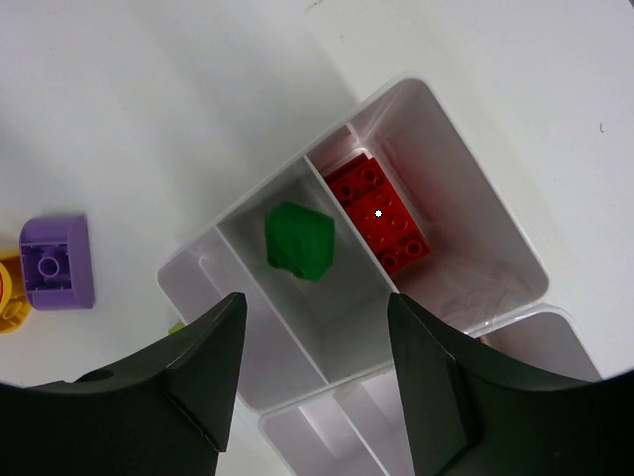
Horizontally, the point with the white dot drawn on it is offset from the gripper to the right.
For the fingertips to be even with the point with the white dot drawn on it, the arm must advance 3.0 inches.
